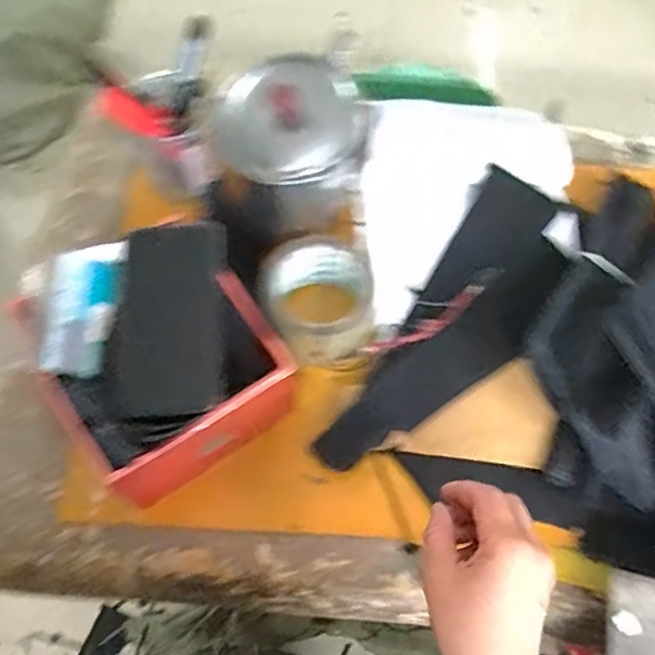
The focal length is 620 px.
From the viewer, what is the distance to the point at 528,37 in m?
1.93

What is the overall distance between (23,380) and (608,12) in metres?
2.05

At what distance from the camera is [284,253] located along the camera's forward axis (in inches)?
21.73

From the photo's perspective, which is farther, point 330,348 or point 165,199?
point 165,199

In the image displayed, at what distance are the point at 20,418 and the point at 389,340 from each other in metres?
0.33

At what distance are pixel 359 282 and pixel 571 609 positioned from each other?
323 mm

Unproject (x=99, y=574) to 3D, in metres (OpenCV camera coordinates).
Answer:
(-0.181, 0.197, 0.484)

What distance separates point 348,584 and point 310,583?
0.03 metres

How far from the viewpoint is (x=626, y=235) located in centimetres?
53.7

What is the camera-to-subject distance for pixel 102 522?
1.617 ft

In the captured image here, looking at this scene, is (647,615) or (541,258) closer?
(647,615)

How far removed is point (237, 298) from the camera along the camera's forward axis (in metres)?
0.49

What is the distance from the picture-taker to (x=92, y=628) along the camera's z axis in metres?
1.09

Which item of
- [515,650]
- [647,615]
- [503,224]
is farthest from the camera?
[503,224]

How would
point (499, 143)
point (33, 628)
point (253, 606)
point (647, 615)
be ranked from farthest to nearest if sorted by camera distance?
point (33, 628), point (499, 143), point (253, 606), point (647, 615)

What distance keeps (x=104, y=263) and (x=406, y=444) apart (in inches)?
10.90

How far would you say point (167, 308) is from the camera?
48.2 centimetres

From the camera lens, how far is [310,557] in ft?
1.58

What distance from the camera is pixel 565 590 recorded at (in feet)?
1.53

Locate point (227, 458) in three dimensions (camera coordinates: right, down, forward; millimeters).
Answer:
(-84, 112, 519)

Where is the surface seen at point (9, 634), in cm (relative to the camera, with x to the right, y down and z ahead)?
(-57.4, 55.6, 109.6)

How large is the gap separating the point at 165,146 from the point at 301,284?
174 millimetres
